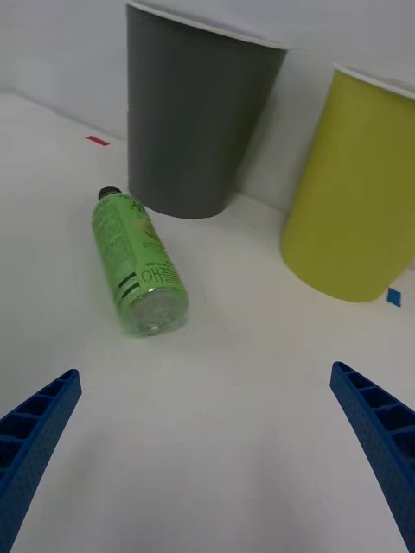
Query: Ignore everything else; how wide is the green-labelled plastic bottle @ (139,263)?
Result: Around 6.0 cm
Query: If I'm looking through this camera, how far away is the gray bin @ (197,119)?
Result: Around 39.4 cm
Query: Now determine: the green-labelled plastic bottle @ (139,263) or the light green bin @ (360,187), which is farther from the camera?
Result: The light green bin
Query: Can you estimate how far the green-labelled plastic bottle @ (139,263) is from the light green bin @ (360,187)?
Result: Around 23.2 cm
